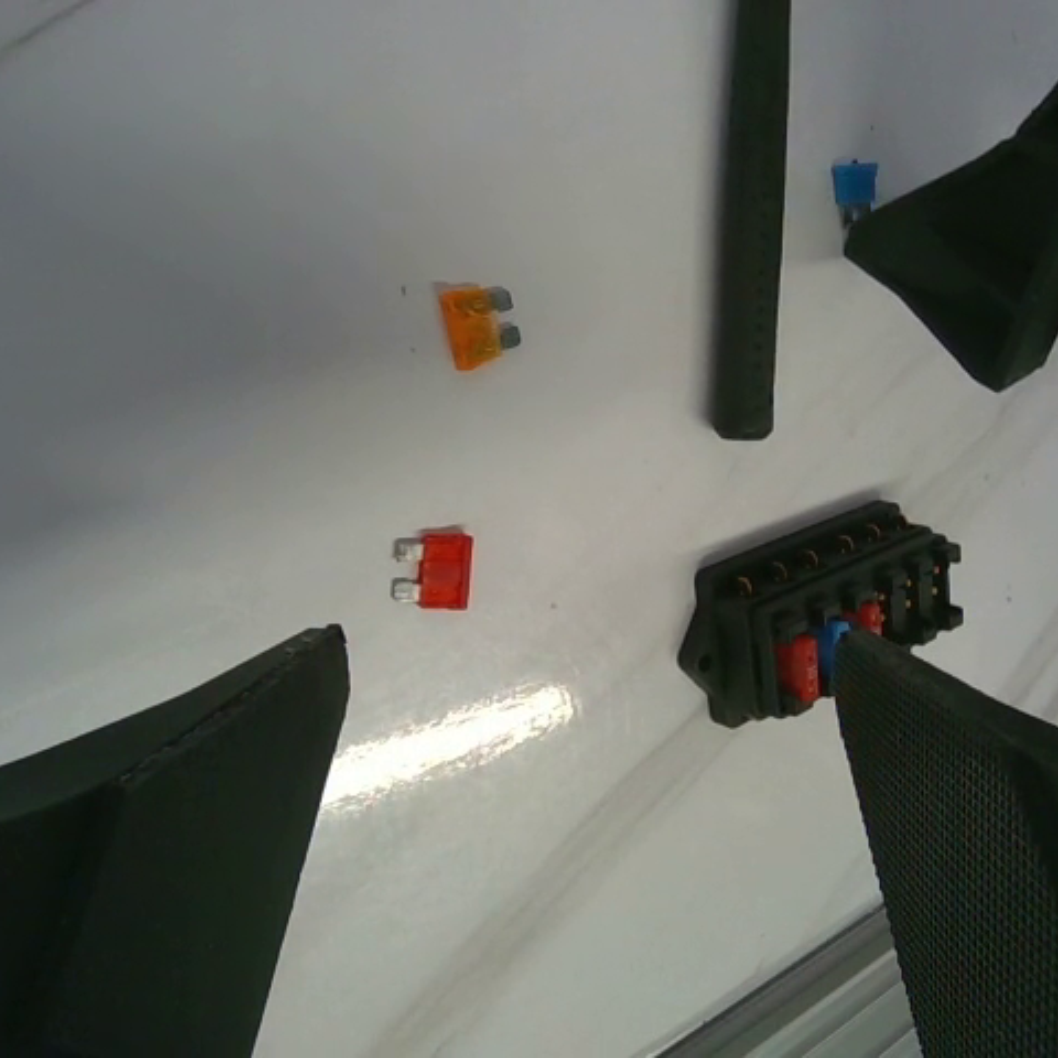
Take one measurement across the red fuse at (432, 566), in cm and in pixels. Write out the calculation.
Real span ≈ 1.8 cm
Edge pixels: (430, 606), (434, 533)
Span in pixels = √((434 - 430)² + (606 - 533)²) = 73 px
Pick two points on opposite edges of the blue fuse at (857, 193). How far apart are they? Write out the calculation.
Real span ≈ 1.8 cm
Edge pixels: (854, 159), (860, 216)
Span in pixels = √((860 - 854)² + (216 - 159)²) = 57 px
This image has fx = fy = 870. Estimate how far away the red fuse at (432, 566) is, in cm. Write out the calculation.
Depth = focal length · real span / span in pixels = 870 · 1.8 / 73 = 21.5 cm
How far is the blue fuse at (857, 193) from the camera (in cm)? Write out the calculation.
Depth = focal length · real span / span in pixels = 870 · 1.8 / 57 = 27.5 cm
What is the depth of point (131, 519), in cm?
17.5
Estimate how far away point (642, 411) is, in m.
0.247
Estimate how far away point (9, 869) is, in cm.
6.6
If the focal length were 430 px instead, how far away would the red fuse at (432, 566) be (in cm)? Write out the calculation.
Depth = focal length · real span / span in pixels = 430 · 1.8 / 73 = 10.6 cm
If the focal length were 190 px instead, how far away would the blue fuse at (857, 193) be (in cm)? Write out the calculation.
Depth = focal length · real span / span in pixels = 190 · 1.8 / 57 = 6.0 cm
